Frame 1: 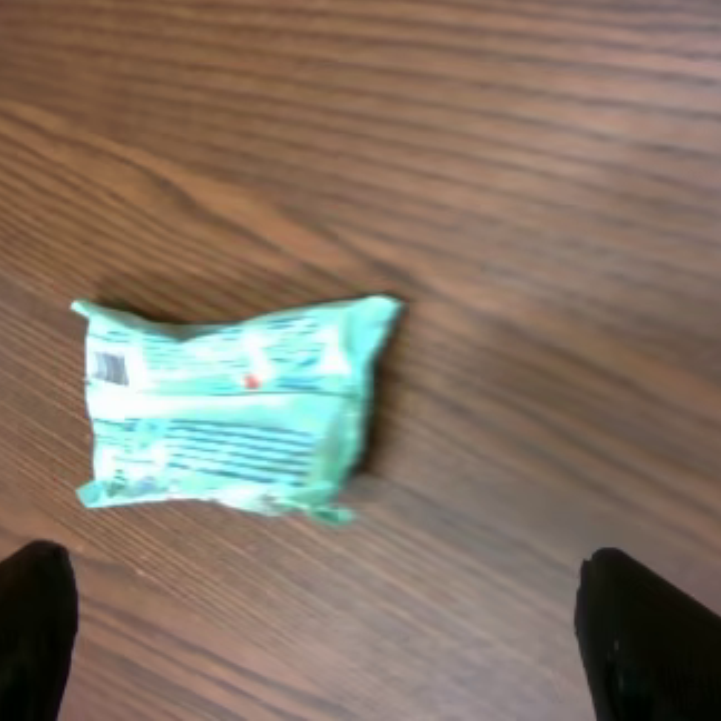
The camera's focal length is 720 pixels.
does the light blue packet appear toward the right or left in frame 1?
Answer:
left
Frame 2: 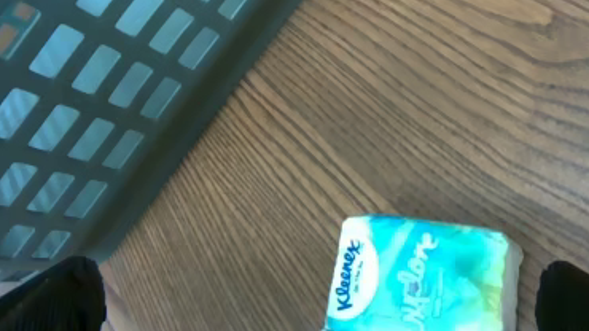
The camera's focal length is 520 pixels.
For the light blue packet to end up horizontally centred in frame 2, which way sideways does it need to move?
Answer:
left
